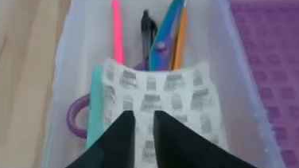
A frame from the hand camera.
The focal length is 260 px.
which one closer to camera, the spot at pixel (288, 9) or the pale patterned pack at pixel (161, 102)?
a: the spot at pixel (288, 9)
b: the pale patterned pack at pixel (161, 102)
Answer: b
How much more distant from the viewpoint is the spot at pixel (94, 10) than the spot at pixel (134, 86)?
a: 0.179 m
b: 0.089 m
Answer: b
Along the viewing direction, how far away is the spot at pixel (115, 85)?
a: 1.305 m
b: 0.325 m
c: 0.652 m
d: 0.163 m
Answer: d
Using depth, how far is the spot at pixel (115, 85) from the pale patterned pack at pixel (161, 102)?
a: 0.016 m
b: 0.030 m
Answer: b
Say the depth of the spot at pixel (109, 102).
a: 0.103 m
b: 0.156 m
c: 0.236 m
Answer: b
